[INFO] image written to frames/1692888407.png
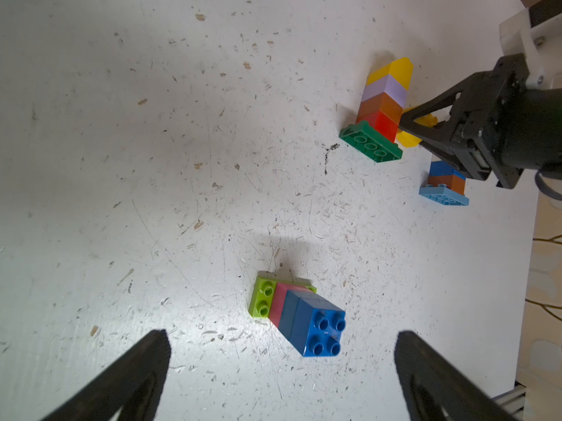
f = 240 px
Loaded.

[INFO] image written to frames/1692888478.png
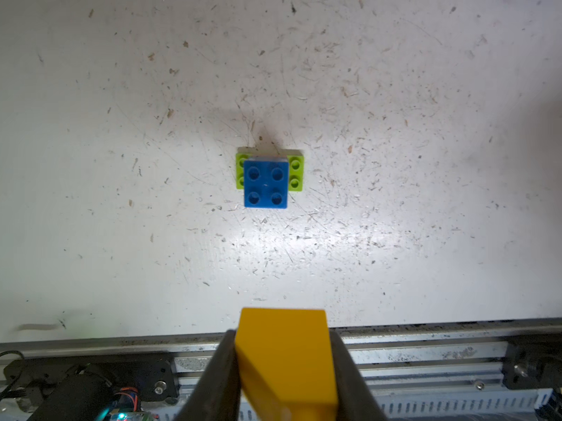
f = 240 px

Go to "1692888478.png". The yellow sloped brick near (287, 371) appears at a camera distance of 2.6 inches.
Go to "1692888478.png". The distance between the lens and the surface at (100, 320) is 10.8 inches.
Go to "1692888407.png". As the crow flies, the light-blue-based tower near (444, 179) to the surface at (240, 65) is 11.0 inches.
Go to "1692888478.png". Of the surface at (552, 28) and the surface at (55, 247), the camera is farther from the surface at (55, 247).
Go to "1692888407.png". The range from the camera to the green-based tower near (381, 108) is 9.2 inches.
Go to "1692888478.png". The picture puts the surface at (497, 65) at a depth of 8.0 inches.
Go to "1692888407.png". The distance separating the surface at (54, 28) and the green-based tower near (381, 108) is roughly 10.0 inches.
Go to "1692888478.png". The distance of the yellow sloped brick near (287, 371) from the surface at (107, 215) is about 9.9 inches.
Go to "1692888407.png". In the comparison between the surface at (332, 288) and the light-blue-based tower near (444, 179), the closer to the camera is the surface at (332, 288).
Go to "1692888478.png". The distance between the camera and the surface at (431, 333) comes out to 10.9 inches.
